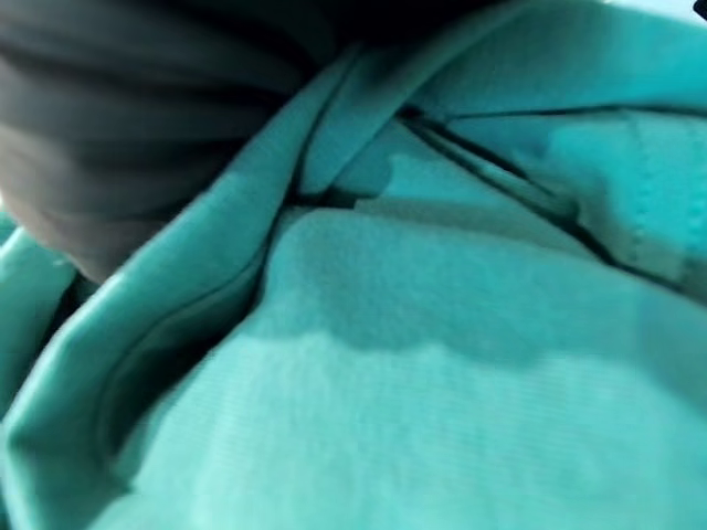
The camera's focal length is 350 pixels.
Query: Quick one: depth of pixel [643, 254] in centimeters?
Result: about 7.6cm
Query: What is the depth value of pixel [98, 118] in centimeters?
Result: about 6.5cm
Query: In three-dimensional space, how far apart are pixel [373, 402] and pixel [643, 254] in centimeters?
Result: about 6.7cm
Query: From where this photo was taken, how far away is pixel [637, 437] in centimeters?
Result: about 6.3cm
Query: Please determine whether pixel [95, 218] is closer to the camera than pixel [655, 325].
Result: no
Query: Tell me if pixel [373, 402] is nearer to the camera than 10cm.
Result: yes
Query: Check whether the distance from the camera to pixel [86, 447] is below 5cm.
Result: no
